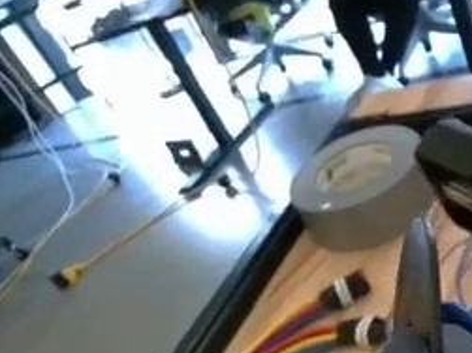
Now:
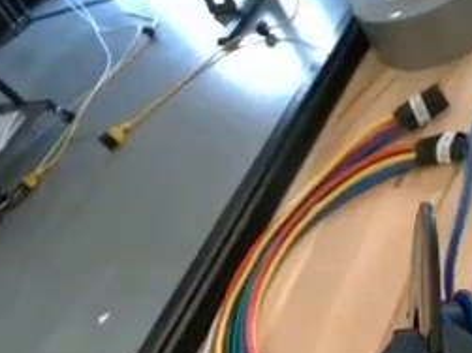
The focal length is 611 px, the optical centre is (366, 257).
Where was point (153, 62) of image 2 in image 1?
[115, 206]
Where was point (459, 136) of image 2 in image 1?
[376, 321]
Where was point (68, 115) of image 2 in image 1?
[22, 253]
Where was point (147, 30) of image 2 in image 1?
[113, 176]
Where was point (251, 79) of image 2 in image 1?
[208, 227]
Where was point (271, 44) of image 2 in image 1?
[231, 195]
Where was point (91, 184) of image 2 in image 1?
[35, 324]
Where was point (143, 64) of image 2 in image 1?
[105, 208]
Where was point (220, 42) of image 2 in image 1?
[183, 191]
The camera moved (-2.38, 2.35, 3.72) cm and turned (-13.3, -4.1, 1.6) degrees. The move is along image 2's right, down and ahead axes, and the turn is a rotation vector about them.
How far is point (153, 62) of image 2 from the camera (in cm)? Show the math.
Same point in image 1: (115, 206)
Lens distortion: small
Corrected for the turn = (115, 206) rotated by (13.3, 4.1, -1.6) degrees = (151, 68)
Parallax in y = 68 - 62 = 6 px, too small to triangulate
Estimated depth: about 303.4 cm
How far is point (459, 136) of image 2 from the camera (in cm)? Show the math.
Same point in image 1: (376, 321)
Lens distortion: small
Corrected for the turn = (376, 321) rotated by (13.3, 4.1, -1.6) degrees = (420, 178)
Parallax in y = 178 - 136 = 42 px
Pixels from centre = 178 - 257 = -79 px
Depth = (focal length * move down - pixels from centre * move ahead) / parallax = (611 * 2.35 - (-79) * 3.72) / 42 = (1435.85 - (-293.88)) / 42 = 1729.73 / 42 = 41.2 cm
